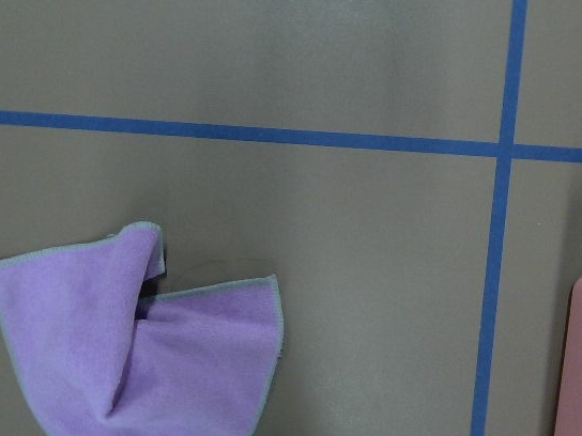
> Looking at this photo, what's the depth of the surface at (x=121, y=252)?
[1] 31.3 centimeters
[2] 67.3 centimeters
1
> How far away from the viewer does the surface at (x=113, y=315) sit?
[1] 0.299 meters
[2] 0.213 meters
1
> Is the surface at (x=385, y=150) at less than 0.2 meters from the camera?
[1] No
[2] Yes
1
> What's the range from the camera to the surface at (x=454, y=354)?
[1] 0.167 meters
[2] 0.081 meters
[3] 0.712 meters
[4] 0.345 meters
4
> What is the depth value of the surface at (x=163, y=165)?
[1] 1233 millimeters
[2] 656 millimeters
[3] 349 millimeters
3
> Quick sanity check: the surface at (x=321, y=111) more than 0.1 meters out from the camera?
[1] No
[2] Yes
2
